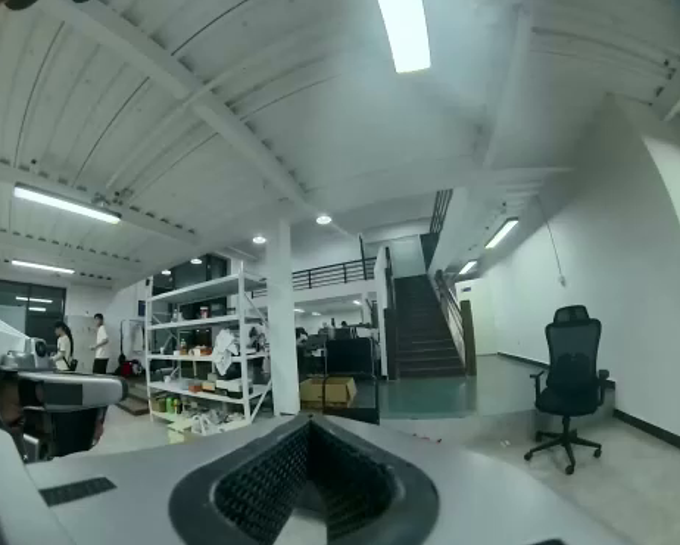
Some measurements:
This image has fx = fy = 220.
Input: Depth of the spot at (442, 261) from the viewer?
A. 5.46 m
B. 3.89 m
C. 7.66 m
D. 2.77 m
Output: A. 5.46 m
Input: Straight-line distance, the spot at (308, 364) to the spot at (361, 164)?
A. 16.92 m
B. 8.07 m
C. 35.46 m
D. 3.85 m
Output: D. 3.85 m
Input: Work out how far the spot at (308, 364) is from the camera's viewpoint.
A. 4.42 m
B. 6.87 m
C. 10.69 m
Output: A. 4.42 m
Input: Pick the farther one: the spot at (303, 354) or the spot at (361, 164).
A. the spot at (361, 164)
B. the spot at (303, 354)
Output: B. the spot at (303, 354)
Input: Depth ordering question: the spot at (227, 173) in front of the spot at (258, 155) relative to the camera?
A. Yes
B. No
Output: B. No
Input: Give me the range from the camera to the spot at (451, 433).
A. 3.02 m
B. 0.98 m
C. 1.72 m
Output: C. 1.72 m
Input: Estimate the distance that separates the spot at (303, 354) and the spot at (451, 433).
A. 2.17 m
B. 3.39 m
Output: B. 3.39 m
